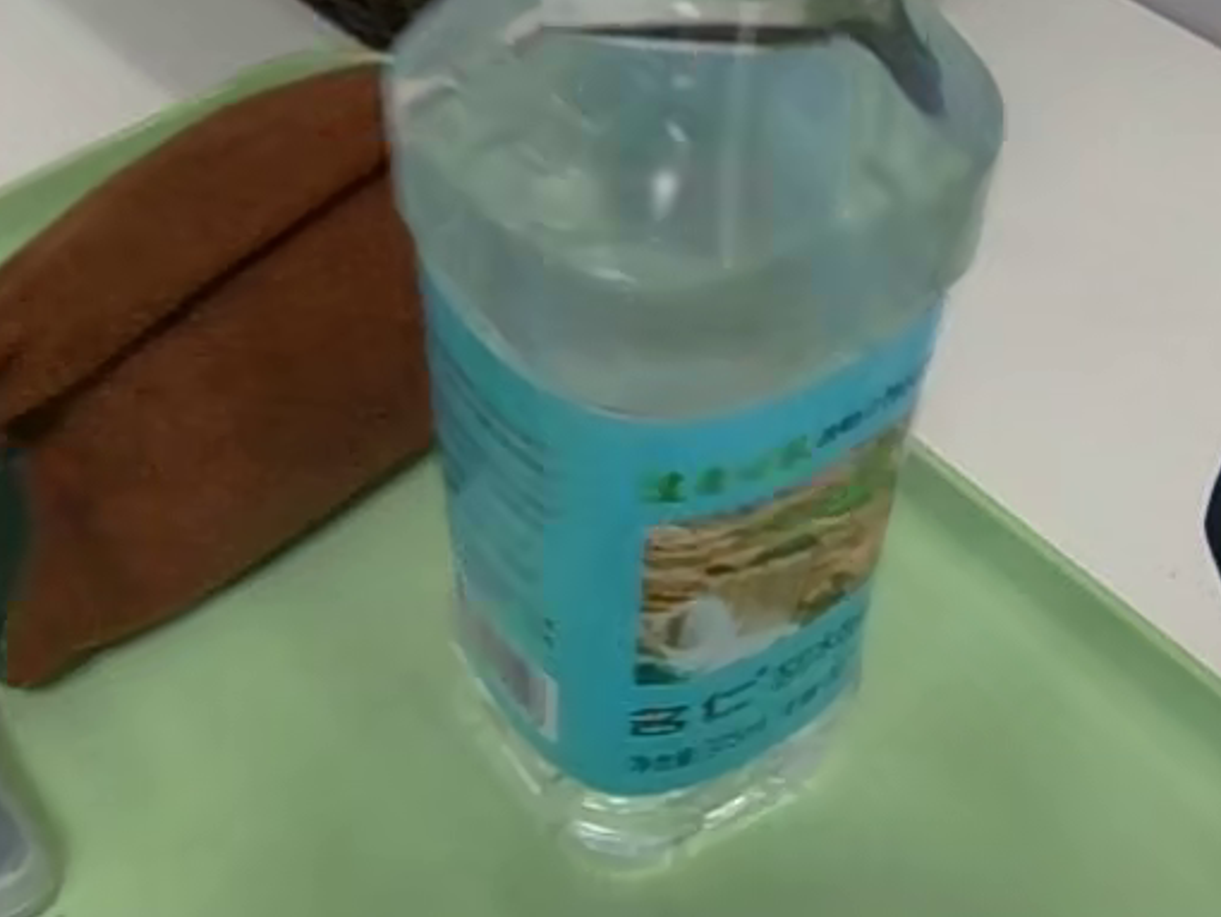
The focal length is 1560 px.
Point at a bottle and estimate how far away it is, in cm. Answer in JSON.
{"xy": [695, 104], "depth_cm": 15.1}
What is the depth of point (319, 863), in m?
0.259
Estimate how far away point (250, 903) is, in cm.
25.3
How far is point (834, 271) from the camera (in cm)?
16.5
